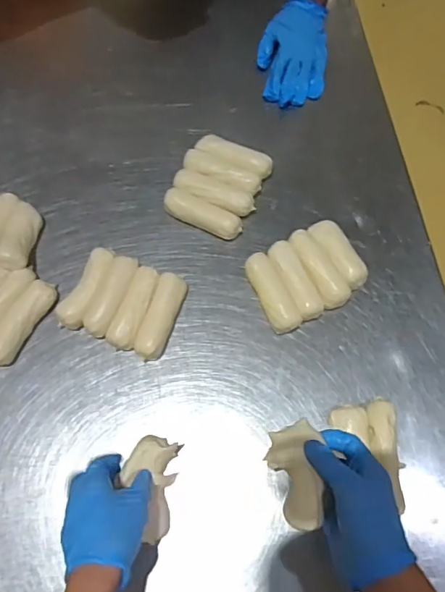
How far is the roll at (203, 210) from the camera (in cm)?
62.8
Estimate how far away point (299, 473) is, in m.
0.418
